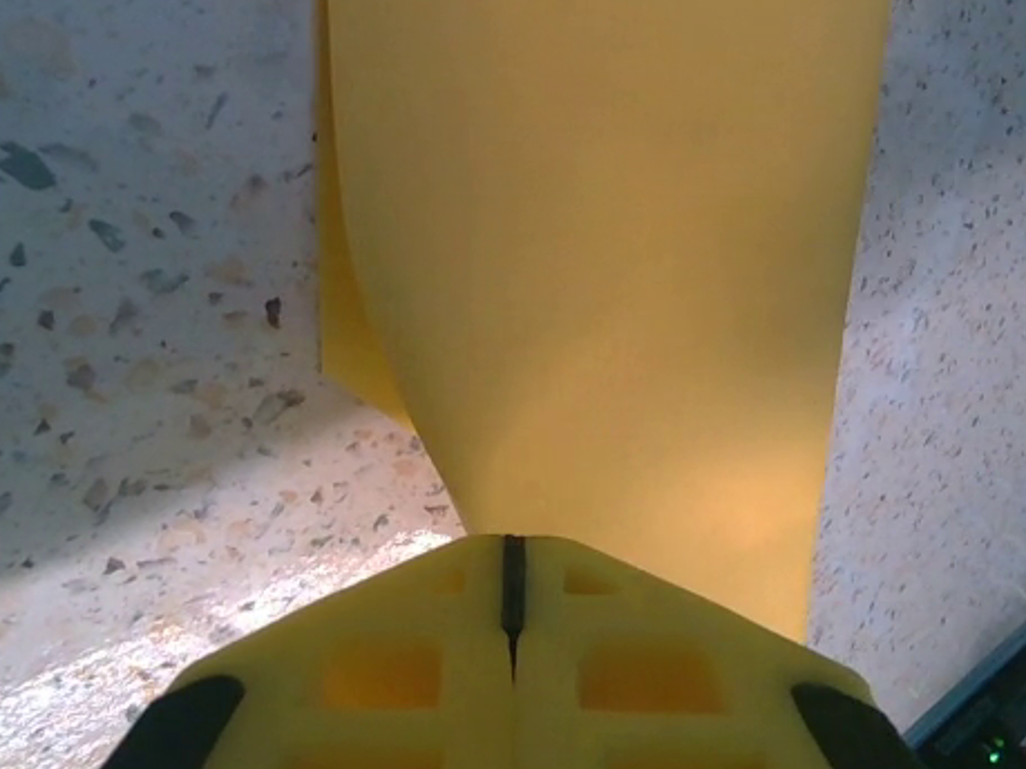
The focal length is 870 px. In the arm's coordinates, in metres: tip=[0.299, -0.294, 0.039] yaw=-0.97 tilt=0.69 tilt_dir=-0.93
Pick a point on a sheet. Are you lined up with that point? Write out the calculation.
Sheet: at (615, 130)
Where the gripper would land, going straight down: (377, 456)
Error right in the image ~ 0.037 m
Error up in the image ~ 0.036 m
Image right, in the arm's axes = (cos(yaw), sin(yaw)) = (cos(-0.97), sin(-0.97)) = (0.565, -0.825)
Image up, in the arm's axes = (-sin(yaw), cos(yaw)) = (0.825, 0.565)
Move = error right * image right + error up * image up = 0.037 * (0.565, -0.825) + 0.036 * (0.825, 0.565) = (0.051, -0.010) m
Goal = tip + move = (0.299, -0.294) + (0.051, -0.010) = (0.350, -0.304) m
Length of the move = sqrt(0.051**2 + (-0.010)**2) = 0.052 m
Lined up (within 0.02 m)? 0.052 >= 0.02, so no
